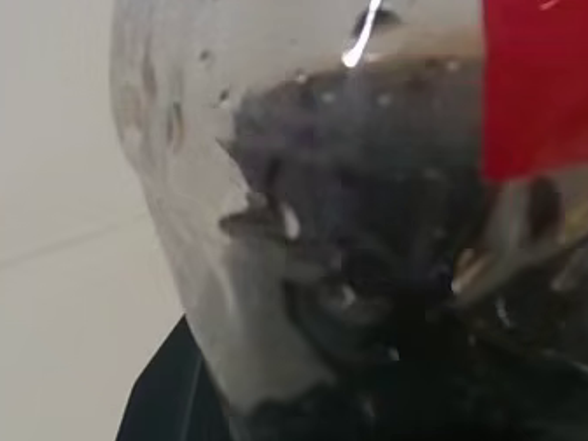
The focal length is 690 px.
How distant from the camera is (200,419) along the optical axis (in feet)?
0.222

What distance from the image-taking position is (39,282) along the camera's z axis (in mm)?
213

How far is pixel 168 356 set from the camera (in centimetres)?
7.9

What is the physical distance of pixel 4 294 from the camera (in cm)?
21.1

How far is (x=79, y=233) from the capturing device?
8.93 inches

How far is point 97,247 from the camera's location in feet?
0.722
